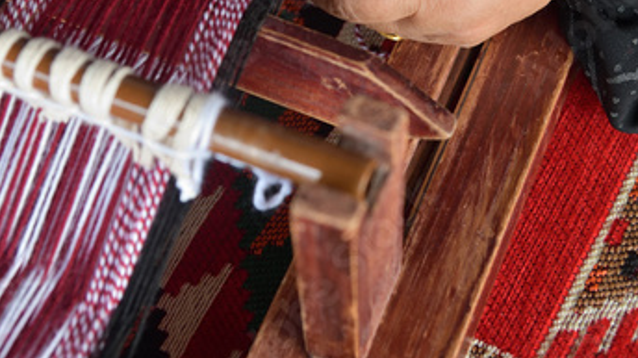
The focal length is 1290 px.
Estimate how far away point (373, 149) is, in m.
0.431
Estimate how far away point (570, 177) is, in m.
0.674
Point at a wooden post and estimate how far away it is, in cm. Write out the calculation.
Position in the image: (342, 251)
Endpoints: (306, 355), (390, 106)
Apparent size = sqrt((390 - 306)^2 + (355 - 106)^2) = 263 px
Physical size ≈ 9.2 cm
Depth = focal length * physical size / apparent size = 1290 * 9.2 / 263 = 45.1 cm
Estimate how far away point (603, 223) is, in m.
0.663
